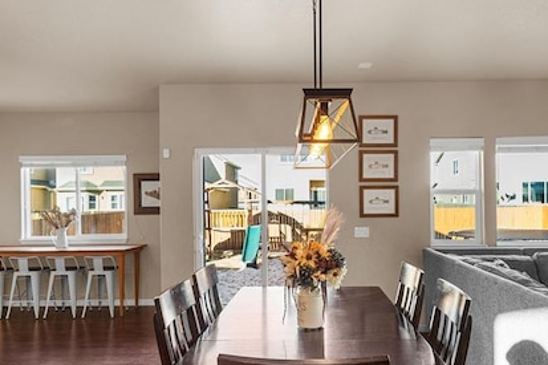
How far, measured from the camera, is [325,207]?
525 cm

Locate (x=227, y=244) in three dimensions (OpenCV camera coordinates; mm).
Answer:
(-510, 699, 5415)

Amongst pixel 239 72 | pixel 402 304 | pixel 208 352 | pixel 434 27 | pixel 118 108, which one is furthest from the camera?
pixel 118 108

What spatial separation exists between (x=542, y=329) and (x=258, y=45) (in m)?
2.97

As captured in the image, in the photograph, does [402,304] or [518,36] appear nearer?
[402,304]

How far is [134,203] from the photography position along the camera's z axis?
682 centimetres

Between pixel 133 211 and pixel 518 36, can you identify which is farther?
pixel 133 211

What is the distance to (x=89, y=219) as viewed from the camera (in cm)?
694

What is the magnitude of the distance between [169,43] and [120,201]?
3.45m

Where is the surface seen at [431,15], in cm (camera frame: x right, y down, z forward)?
(112, -117, 341)

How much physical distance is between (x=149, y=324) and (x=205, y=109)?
248cm

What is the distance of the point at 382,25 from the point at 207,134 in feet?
7.77

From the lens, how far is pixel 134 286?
6.46m

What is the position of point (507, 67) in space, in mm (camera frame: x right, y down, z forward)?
(2279, -1123, 4643)

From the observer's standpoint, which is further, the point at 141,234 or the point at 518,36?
the point at 141,234

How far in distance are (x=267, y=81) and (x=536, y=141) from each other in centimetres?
297

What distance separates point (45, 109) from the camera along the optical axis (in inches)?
264

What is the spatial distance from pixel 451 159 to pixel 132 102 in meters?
3.95

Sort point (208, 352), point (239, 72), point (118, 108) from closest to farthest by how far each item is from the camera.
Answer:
1. point (208, 352)
2. point (239, 72)
3. point (118, 108)

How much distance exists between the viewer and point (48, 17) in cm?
355

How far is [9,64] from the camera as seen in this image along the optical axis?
464 cm

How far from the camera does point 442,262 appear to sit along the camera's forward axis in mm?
4158

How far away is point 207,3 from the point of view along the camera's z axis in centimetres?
326
